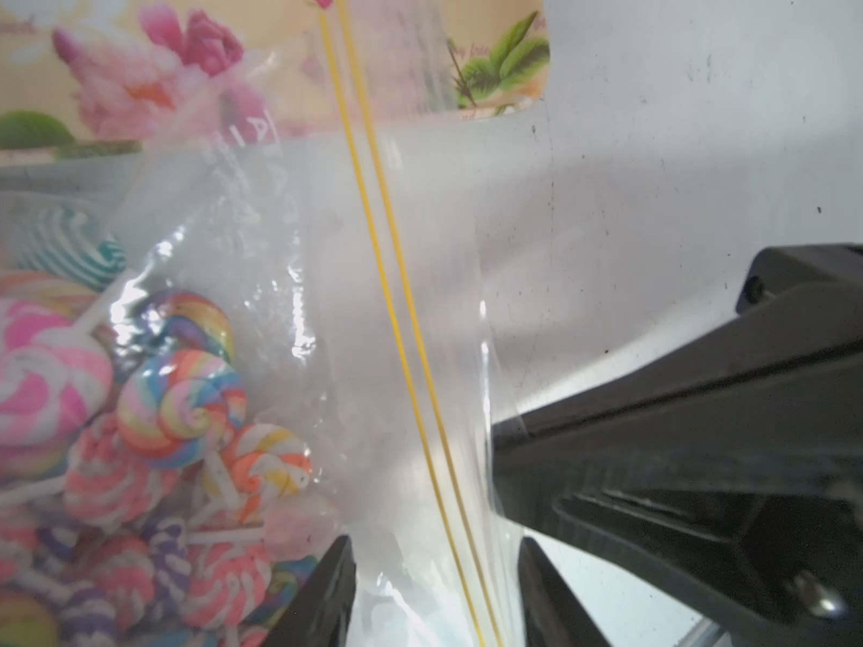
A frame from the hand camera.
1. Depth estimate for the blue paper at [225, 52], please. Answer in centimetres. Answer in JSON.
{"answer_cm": null}
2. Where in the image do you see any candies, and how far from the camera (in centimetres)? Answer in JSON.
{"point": [9, 375], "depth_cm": 7.7}
